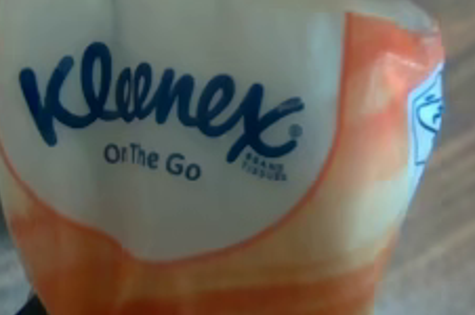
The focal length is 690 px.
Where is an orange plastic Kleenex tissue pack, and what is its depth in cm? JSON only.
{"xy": [207, 97], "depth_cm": 6.6}
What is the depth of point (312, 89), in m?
0.06
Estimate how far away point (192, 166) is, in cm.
6.7
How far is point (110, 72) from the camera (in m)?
0.07
